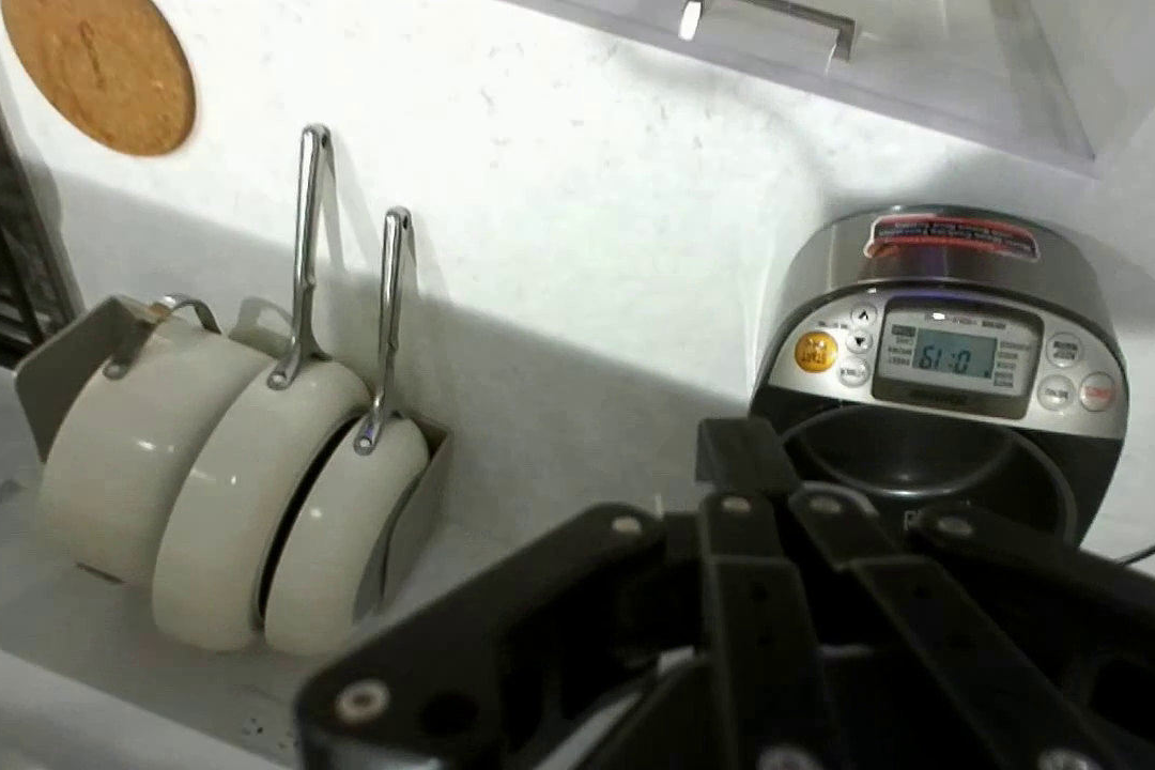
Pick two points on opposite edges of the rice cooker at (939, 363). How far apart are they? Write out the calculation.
Physical size ≈ 20.6 cm
Opposite edges: (768, 339), (1127, 391)
Size in the image = √((1127 - 768)² + (391 - 339)²) = 363 px
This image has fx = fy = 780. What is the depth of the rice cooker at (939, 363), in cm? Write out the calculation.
Distance = focal length · physical size / size in the image = 780 · 20.6 / 363 = 44.3 cm
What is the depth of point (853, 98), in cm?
54.9
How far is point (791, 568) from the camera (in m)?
0.103
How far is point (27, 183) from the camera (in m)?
0.835
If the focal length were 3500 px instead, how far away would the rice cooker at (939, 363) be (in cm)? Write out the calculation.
Distance = focal length · physical size / size in the image = 3500 · 20.6 / 363 = 198.6 cm
